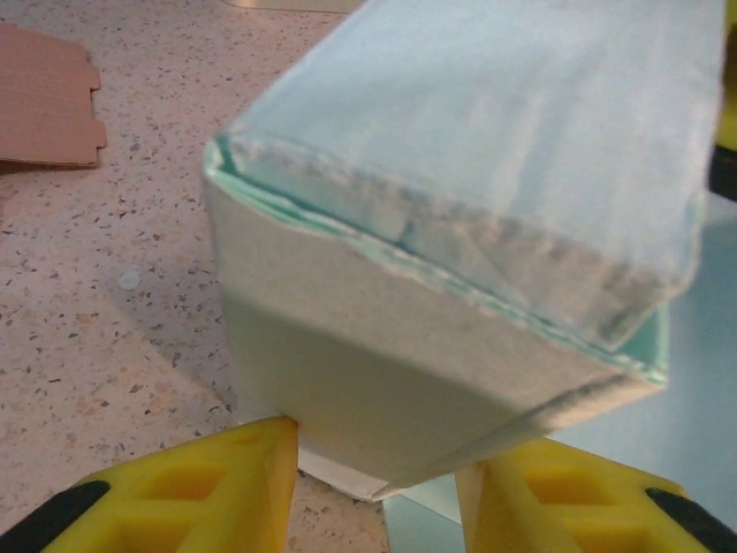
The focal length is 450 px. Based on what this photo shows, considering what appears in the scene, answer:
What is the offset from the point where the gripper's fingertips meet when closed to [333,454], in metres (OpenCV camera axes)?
(-0.009, 0.004, 0.004)

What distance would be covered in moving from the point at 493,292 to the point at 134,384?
4.92 inches

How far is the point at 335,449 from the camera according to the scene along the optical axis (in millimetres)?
94

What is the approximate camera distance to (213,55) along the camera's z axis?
0.237m

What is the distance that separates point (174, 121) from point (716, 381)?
235mm

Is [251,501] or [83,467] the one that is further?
[83,467]

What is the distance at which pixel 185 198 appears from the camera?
6.98 inches

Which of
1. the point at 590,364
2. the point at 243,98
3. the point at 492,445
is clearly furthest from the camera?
the point at 243,98

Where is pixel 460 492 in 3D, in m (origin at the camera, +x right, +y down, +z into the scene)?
(0.018, 0.043, 0.089)

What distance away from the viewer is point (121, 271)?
0.156m

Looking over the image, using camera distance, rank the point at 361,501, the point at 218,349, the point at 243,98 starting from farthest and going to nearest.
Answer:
the point at 243,98 → the point at 218,349 → the point at 361,501

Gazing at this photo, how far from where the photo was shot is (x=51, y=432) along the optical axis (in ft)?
0.406

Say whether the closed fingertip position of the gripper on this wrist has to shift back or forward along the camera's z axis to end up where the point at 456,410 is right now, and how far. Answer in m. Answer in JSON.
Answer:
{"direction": "back", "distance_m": 0.032}

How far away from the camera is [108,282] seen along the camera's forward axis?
15.3 cm

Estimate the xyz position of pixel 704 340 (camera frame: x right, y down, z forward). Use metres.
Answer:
(0.115, 0.022, 0.153)

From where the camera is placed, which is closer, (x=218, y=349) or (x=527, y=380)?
(x=527, y=380)

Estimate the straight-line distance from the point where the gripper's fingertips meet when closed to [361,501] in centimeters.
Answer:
3.6

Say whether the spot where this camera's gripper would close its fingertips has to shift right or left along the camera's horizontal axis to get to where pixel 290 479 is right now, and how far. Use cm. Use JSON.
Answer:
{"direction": "left", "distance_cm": 1.7}

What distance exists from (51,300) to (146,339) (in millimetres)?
38

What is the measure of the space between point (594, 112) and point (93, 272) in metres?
0.162

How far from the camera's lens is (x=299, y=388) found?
0.075m

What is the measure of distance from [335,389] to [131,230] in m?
0.132

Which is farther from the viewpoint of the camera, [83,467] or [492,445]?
[83,467]

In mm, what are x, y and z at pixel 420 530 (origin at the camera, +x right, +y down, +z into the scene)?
(14, 66, 115)

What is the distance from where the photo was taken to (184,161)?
0.621 feet

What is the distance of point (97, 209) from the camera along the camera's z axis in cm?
17.2
